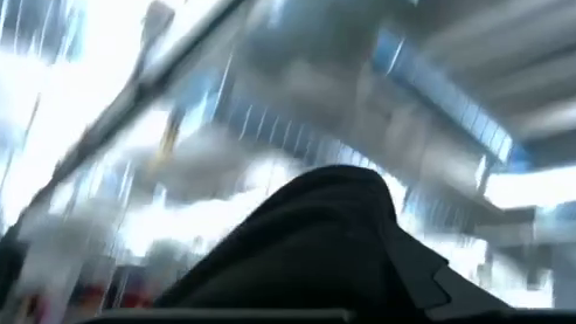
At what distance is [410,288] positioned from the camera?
6.3 centimetres

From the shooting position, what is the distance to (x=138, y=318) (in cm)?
3.6

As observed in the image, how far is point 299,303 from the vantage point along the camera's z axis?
0.058m

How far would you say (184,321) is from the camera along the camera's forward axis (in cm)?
3.6

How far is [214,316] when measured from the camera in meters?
0.036

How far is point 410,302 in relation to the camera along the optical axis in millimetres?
61
